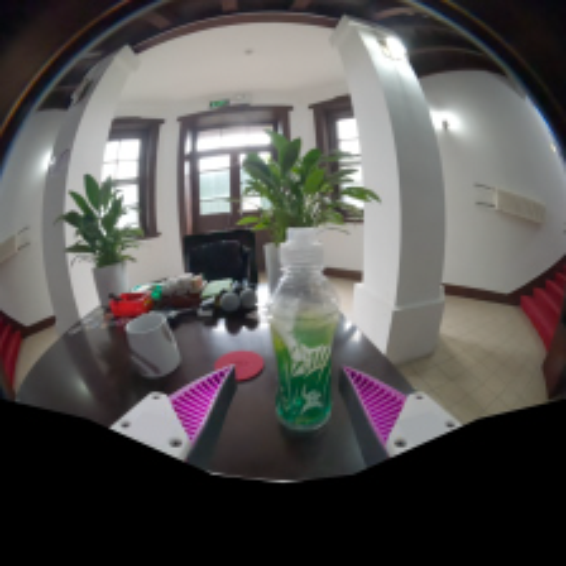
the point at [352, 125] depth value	111.3 inches
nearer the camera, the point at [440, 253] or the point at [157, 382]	The point at [157, 382]
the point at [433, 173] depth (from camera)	35.7 inches
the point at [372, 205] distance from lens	47.4 inches
